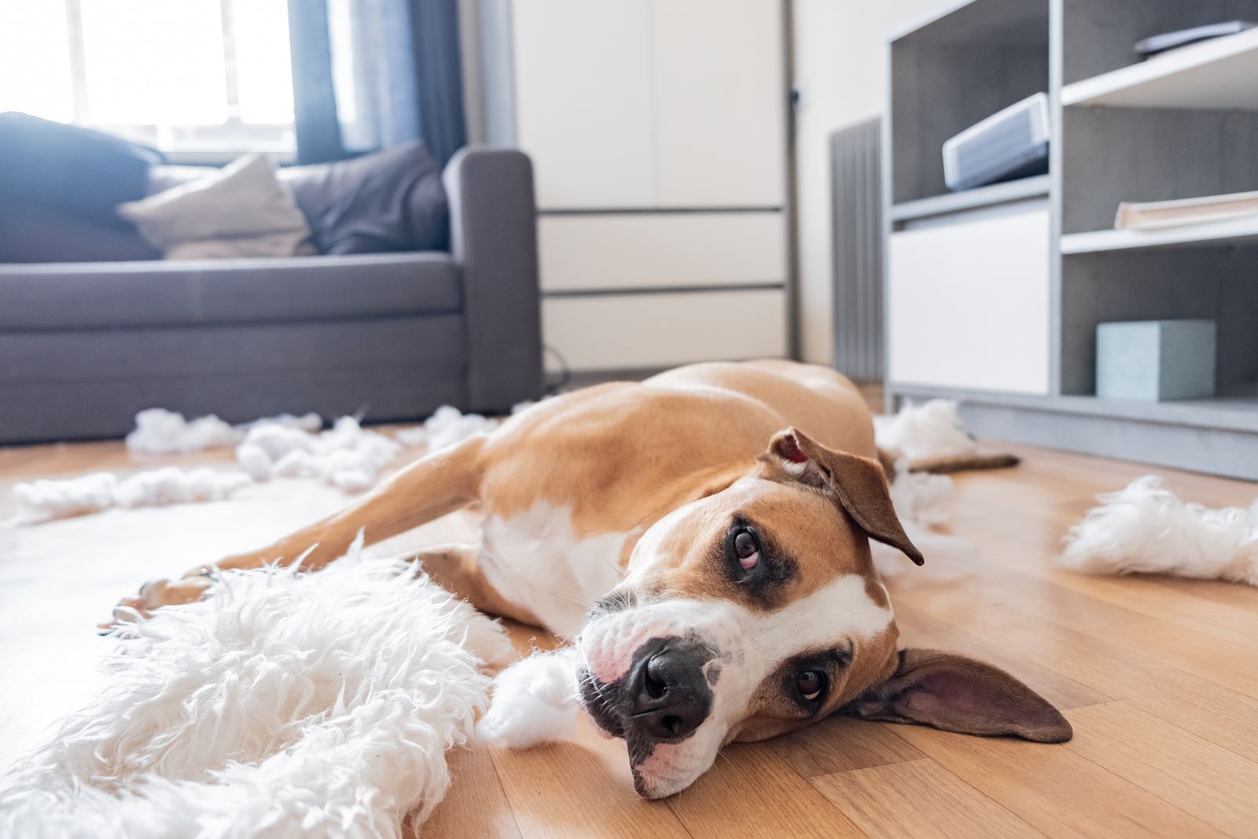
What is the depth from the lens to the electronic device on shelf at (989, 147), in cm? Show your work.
Opposite edges: (942, 154), (1049, 131)
True size across the line of sight: about 32.0 cm
Size in the image = sqrt((1049 - 942)^2 + (154 - 131)^2) = 109 px
Focal length: about 980 px
Distance from the camera = focal length * true size / size in the image = 980 * 32.0 / 109 = 287.7 cm
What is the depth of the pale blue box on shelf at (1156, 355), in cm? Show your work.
Opposite edges: (1095, 360), (1216, 360)
True size across the line of sight: about 29.9 cm
Size in the image = 1216 - 1095 = 121 px
Distance from the camera = focal length * true size / size in the image = 980 * 29.9 / 121 = 242.2 cm
